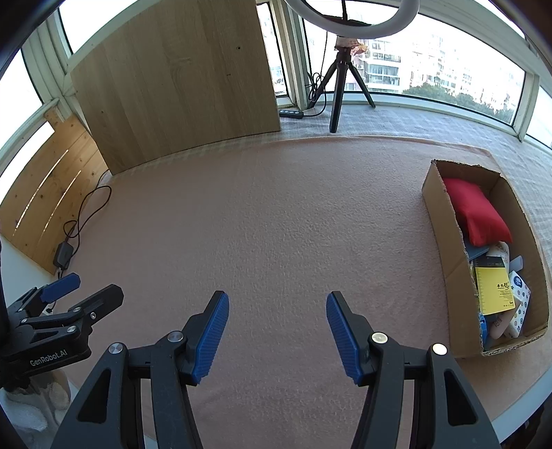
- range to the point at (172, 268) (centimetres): 28
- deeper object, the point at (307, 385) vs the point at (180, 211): point at (180, 211)
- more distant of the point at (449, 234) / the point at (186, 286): point at (186, 286)
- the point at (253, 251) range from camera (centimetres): 28
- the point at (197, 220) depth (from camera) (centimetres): 33
